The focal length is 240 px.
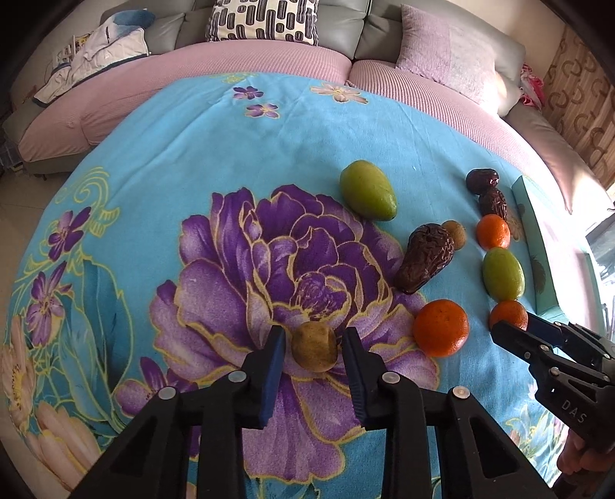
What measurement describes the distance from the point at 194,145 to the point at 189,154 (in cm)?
1.5

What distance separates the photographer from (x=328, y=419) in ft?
0.343

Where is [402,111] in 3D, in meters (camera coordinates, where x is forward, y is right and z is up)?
(0.287, 0.142, 0.250)

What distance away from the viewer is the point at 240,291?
0.420 feet

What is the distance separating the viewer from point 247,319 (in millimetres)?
123

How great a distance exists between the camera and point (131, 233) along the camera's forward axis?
0.128 metres

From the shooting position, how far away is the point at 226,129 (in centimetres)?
19.4

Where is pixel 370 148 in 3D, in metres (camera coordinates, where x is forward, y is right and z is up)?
(0.217, 0.061, 0.128)

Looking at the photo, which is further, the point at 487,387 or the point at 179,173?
the point at 179,173

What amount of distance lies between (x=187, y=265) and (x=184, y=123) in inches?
7.09

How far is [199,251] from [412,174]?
208 mm

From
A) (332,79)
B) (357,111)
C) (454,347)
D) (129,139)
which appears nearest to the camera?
(454,347)

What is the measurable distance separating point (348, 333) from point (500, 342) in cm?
12.5

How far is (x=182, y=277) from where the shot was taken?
12.5 centimetres

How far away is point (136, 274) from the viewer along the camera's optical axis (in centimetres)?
11.9

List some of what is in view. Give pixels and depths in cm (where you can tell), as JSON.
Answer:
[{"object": "small brown fruit", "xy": [314, 351], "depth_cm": 11.0}, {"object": "blue cloth", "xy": [192, 154], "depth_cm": 17.2}, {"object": "sofa", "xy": [269, 65]}]

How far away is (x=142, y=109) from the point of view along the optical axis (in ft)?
0.660
